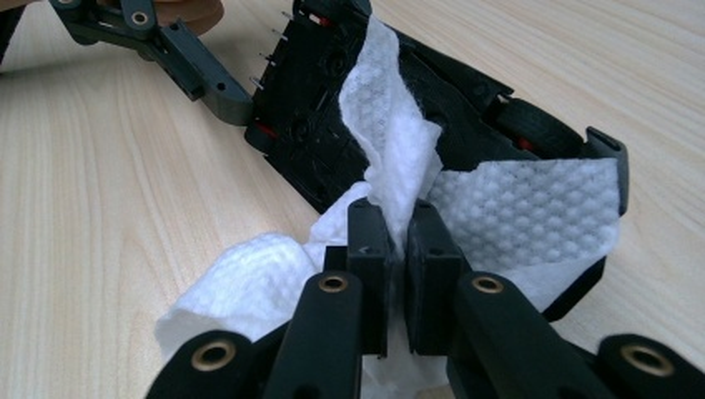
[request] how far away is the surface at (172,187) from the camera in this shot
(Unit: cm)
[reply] Roughly 17.6 cm
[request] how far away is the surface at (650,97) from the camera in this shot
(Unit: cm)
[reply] Roughly 16.6 cm
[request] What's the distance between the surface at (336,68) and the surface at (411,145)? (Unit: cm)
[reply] Roughly 5.9 cm
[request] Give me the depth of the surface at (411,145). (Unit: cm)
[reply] Roughly 9.2 cm
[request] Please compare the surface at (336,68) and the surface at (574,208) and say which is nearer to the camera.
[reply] The surface at (574,208)
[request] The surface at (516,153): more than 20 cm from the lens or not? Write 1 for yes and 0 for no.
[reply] 0
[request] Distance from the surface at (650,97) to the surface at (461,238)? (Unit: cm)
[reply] Roughly 14.3 cm
